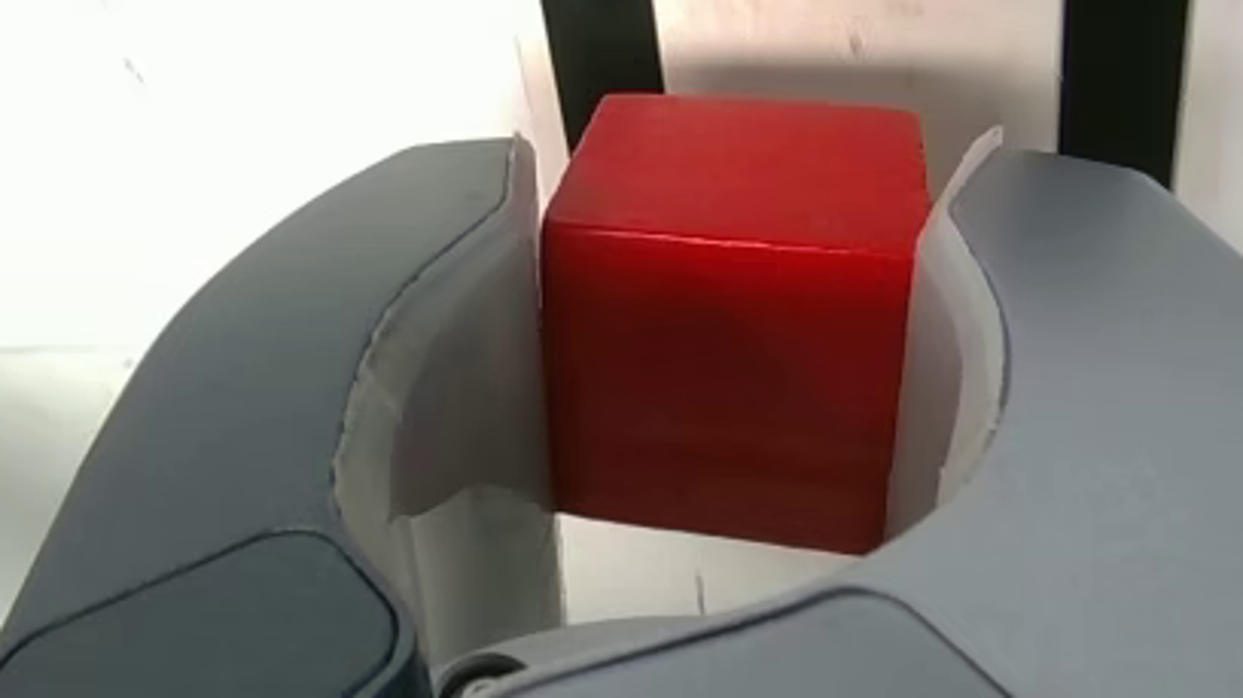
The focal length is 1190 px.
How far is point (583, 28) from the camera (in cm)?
19.5
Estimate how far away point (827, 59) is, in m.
0.190
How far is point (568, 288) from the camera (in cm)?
11.9
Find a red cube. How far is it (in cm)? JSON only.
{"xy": [729, 242], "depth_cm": 11.4}
